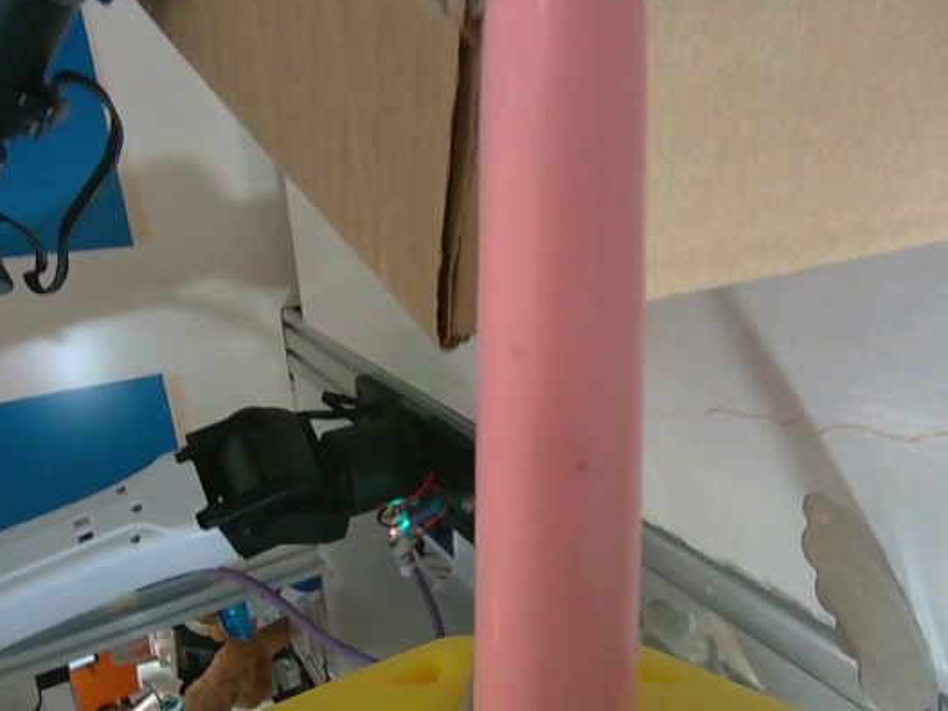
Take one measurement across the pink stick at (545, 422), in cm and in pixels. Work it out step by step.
Physical span ≈ 1.2 cm
Edges: (479, 422), (641, 423)
Span in pixels = √((641 - 479)² + (423 - 422)²) = 162 px
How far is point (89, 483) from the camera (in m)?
0.681
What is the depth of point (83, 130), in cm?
59.3
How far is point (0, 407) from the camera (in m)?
0.618
